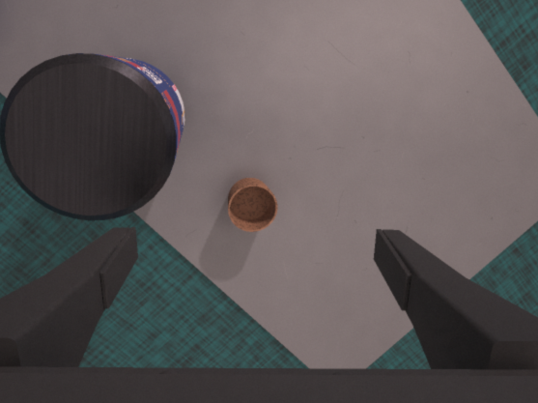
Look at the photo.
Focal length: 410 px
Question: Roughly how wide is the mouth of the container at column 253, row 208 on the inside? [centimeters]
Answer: 3.2

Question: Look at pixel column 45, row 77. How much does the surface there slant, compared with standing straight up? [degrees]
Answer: 89

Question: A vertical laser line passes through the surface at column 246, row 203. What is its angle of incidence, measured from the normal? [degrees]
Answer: 0

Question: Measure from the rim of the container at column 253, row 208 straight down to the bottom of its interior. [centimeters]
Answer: 1.8

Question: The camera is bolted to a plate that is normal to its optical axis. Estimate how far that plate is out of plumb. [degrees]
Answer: 70

